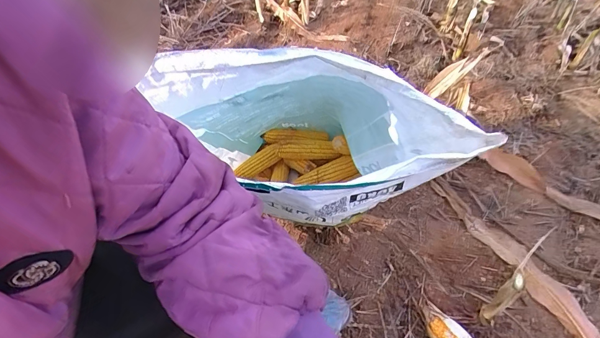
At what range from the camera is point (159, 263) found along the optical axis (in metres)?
0.282

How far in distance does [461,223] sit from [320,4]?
162.0 centimetres

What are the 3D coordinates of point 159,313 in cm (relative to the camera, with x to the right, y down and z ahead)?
(-13.5, 13.8, 33.7)

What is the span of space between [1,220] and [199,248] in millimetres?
123

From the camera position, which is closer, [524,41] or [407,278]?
[407,278]

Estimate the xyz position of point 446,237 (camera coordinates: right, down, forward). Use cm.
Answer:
(36.8, 17.3, 88.5)

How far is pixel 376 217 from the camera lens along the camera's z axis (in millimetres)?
935

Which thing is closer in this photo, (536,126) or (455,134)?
(455,134)

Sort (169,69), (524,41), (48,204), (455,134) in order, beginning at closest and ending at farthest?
(48,204) < (169,69) < (455,134) < (524,41)

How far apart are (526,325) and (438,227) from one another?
0.274m

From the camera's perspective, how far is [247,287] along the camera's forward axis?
0.878 feet

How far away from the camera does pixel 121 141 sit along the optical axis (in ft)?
0.722

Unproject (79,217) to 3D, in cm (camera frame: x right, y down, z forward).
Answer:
(-13.3, 2.9, 21.2)

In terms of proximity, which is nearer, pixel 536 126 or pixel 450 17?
pixel 536 126

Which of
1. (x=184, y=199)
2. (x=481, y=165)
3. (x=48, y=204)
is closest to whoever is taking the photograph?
(x=48, y=204)

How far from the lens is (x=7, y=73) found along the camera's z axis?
0.151 meters

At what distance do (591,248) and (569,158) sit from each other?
30.4cm

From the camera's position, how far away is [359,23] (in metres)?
1.667

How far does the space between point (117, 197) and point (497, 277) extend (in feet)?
2.788

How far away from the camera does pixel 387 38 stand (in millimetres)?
1550

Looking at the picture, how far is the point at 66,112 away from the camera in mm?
175

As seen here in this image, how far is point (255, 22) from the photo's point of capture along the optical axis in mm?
1893

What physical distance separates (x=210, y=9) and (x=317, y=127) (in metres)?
1.407
